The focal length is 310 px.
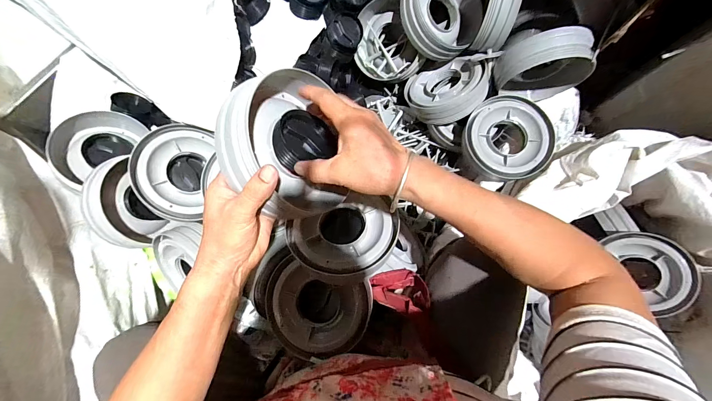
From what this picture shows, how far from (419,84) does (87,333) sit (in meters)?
0.735

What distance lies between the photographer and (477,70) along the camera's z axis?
589 millimetres

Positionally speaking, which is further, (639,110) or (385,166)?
(639,110)

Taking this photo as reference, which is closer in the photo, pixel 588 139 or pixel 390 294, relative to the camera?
pixel 390 294

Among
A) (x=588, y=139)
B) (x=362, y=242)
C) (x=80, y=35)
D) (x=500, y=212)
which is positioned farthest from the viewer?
(x=588, y=139)

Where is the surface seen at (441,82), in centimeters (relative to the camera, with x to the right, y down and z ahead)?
(18.1, -25.1, 65.2)

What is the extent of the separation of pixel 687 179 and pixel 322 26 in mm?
761

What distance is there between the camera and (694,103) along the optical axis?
0.587 meters

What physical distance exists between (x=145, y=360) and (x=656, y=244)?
85.4 centimetres

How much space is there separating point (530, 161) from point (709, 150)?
25.2 centimetres

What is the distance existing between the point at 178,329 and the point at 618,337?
354 millimetres

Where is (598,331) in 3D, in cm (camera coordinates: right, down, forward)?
(17.7, 9.5, 22.3)

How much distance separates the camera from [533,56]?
0.527m

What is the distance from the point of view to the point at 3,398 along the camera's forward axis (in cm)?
33.2

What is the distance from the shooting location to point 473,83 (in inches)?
22.98

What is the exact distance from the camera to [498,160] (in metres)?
0.587

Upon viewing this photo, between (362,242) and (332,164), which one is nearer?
(332,164)

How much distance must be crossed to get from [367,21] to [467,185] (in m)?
0.537

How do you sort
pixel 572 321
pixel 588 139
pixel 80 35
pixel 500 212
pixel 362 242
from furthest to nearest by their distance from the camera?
pixel 588 139
pixel 80 35
pixel 362 242
pixel 500 212
pixel 572 321

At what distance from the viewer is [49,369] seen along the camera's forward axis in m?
0.403

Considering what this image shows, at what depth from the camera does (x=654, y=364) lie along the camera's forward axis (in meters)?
0.196

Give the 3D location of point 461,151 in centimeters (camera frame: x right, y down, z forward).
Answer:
(22.4, -10.5, 65.3)

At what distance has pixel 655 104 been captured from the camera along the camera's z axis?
64.9cm
